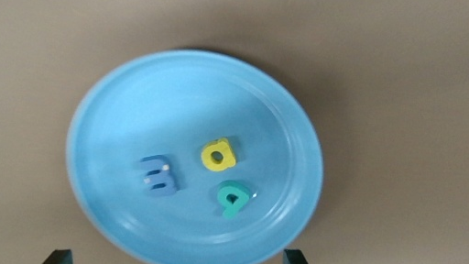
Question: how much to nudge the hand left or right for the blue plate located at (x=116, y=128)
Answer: left by 5.7 centimetres

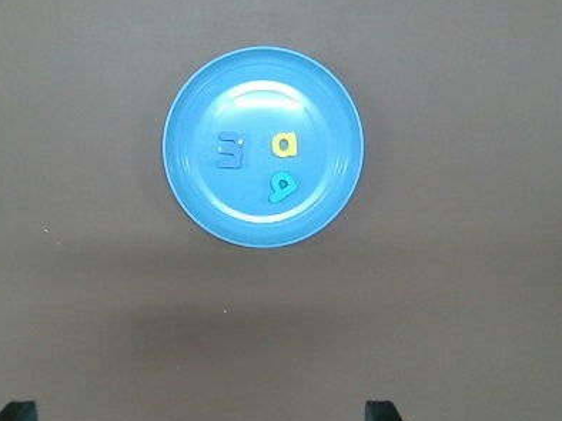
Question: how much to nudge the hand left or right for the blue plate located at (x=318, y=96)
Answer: right by 9.0 centimetres

